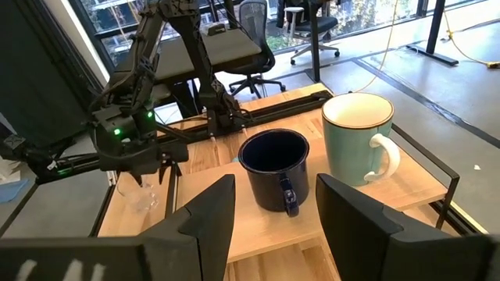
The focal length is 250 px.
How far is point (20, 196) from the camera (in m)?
2.281
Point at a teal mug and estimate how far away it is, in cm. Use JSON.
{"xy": [358, 112], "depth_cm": 34.8}
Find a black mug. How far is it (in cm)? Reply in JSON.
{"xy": [273, 153], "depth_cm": 41.5}
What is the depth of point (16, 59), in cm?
228.7
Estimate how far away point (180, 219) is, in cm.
6.6
